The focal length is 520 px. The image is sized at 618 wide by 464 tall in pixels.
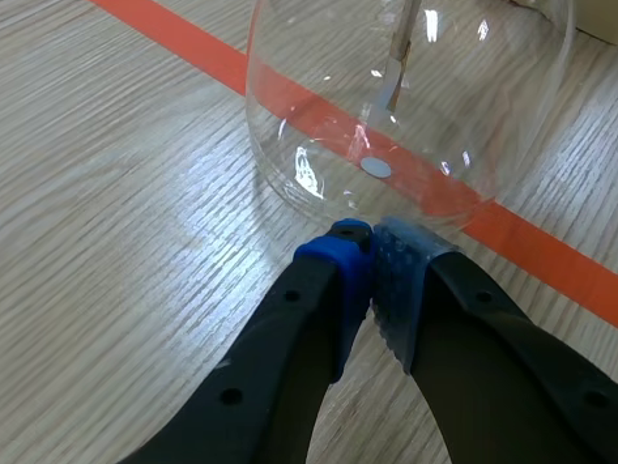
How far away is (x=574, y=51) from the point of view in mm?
243

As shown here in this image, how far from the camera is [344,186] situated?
0.178 m

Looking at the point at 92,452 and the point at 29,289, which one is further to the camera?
the point at 29,289

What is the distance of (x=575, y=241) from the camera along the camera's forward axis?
0.181 meters

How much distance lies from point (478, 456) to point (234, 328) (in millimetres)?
86

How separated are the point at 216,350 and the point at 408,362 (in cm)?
6.2

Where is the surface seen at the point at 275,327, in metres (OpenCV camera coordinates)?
(-0.005, 0.015, 0.084)

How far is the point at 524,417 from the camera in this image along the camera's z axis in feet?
0.238

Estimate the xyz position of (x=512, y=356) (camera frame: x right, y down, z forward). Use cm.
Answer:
(3.0, 1.8, 7.5)

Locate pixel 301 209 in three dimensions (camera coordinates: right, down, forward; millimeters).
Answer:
(-3, -8, 179)

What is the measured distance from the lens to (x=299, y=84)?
8.15 inches

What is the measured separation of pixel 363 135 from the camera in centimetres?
19.2

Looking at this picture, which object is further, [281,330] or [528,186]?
[528,186]

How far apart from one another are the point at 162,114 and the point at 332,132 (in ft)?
0.220

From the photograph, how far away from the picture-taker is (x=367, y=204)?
0.174 meters

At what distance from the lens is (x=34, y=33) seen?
0.732 feet

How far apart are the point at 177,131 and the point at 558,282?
0.486 feet

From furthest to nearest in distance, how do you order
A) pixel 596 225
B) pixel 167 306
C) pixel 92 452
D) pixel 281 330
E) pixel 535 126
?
pixel 535 126 > pixel 596 225 > pixel 167 306 > pixel 92 452 > pixel 281 330

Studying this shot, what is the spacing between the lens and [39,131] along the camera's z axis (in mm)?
193

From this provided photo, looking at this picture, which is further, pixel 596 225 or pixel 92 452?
pixel 596 225

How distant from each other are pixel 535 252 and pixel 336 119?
87 millimetres

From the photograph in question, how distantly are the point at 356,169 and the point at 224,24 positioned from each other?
4.16 inches

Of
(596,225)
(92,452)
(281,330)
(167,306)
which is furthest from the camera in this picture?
(596,225)
